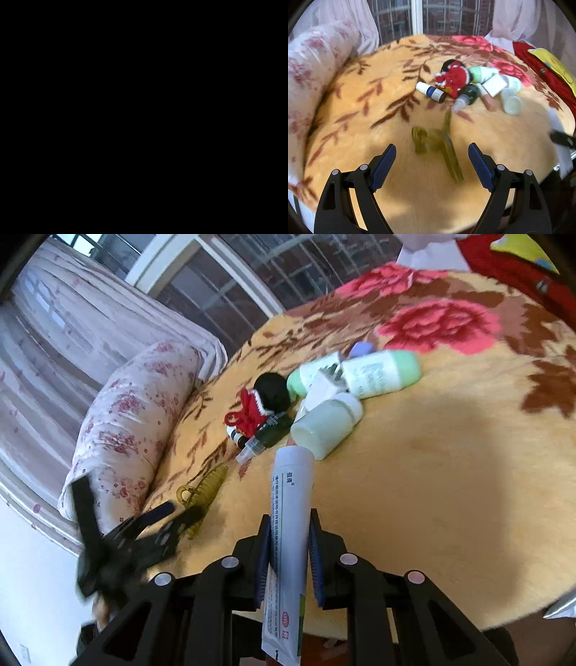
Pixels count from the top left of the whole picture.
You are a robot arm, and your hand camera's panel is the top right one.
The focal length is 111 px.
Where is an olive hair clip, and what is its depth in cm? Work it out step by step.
Location: (437, 144)
Edges: (415, 152), (453, 146)
Apparent span = √((453 - 415)² + (152 - 146)²) = 38 px
True span ≈ 4.8 cm
Distance = focal length · true span / apparent span = 111 · 4.8 / 38 = 14.0 cm
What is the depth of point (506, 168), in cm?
6.6
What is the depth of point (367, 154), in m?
0.124
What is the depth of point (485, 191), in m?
0.094
